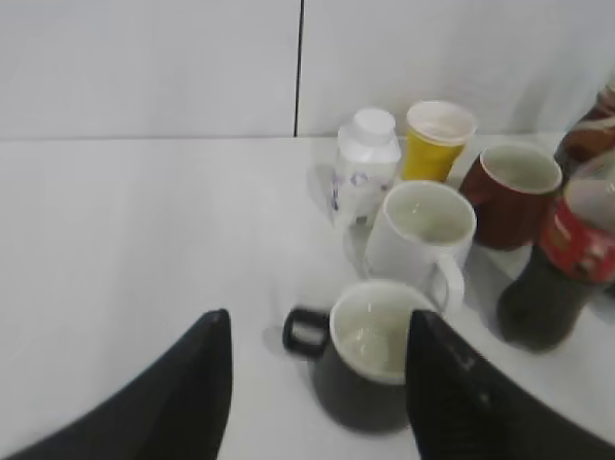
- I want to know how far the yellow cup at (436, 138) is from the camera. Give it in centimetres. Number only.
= 50.6
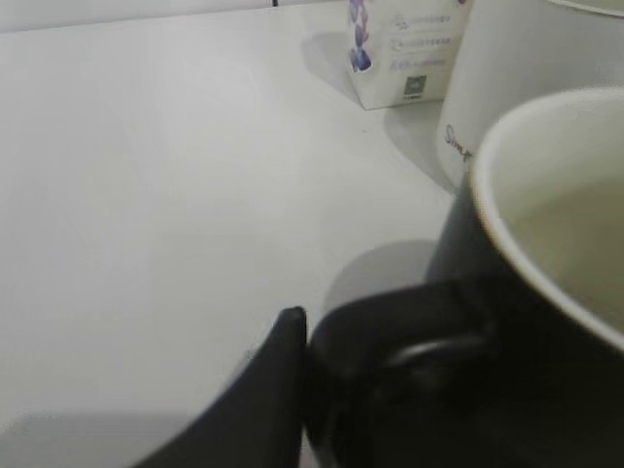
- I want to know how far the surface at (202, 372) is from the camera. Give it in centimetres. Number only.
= 15.4
